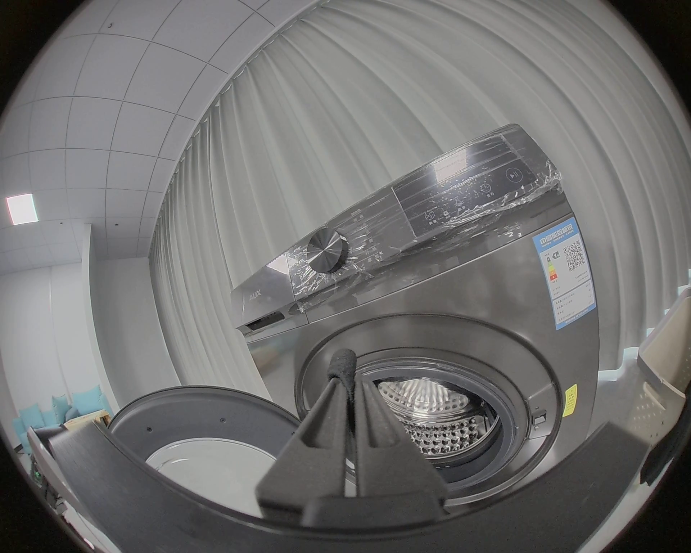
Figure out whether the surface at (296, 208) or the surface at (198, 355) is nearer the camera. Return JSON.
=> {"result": "surface at (296, 208)"}
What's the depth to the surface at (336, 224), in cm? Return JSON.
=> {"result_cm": 25.4}
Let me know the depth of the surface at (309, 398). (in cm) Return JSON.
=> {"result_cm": 32.3}
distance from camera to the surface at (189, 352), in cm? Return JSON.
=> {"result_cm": 173.0}
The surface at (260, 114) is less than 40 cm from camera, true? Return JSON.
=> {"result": false}
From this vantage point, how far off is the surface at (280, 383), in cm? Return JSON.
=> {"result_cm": 34.9}
